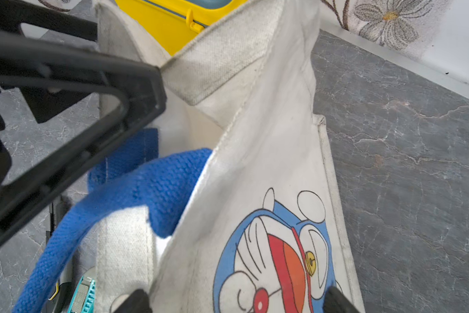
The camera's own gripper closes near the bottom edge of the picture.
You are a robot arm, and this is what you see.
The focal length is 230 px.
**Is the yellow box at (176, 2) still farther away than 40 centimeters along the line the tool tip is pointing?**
no

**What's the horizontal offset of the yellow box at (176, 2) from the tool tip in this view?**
left: 0.061 meters

